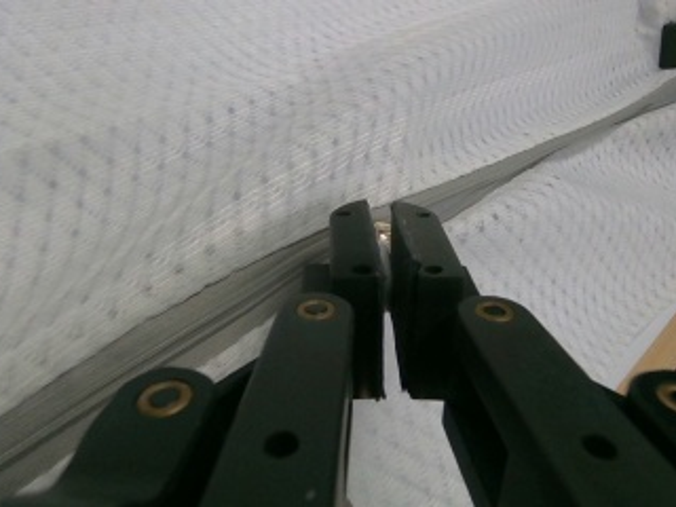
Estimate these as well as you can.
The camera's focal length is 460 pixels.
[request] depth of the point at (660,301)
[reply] That's 219mm.
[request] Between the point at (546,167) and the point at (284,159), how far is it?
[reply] About 122mm.
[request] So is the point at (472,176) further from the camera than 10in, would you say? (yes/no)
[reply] No
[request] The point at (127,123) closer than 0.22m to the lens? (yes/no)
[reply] Yes
